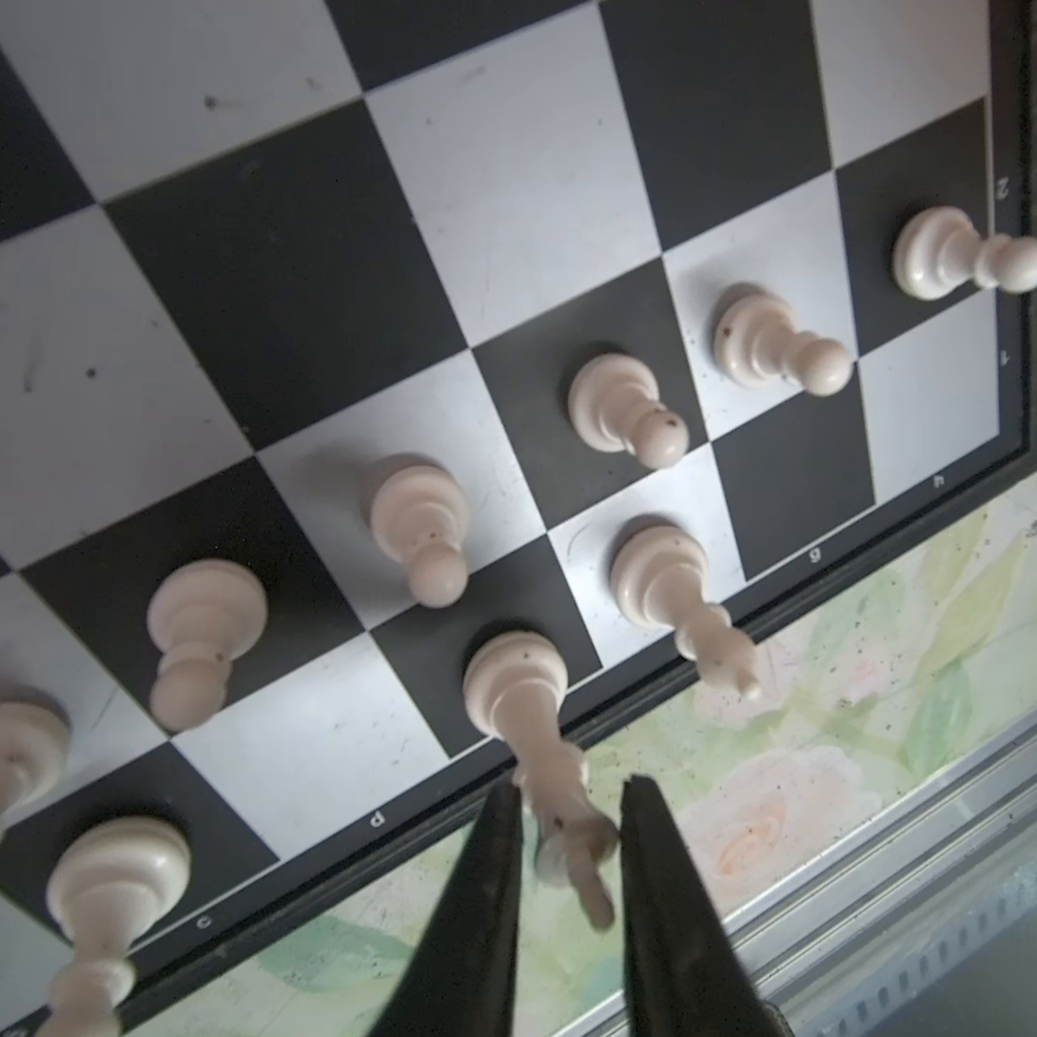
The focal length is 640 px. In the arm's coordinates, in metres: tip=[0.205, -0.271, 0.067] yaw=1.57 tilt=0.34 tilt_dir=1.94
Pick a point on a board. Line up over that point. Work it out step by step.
Board: at (170, 213)
Going straight down, the gripper lands at: (570, 827)
Offset right in the image ≈ -0.044 m
Offset up in the image ≈ 0.079 m
Image right, in the arm's axes = (cos(yaw), sin(yaw)) = (cos(1.57), sin(1.57)) = (0.001, 1.000)
Image up, in the arm's axes = (-sin(yaw), cos(yaw)) = (-1.000, 0.001)
Move = offset right × image right + offset up × image up = -0.044 × (0.001, 1.000) + 0.079 × (-1.000, 0.001) = (-0.079, -0.044) m
Target = tip + move = (0.205, -0.271) + (-0.079, -0.044) = (0.126, -0.315) m
Length of the move = √((-0.079)² + (-0.044)²) = 0.090 m
Lined up before the move (within 0.02 m)? 0.090 ≥ 0.02, so no
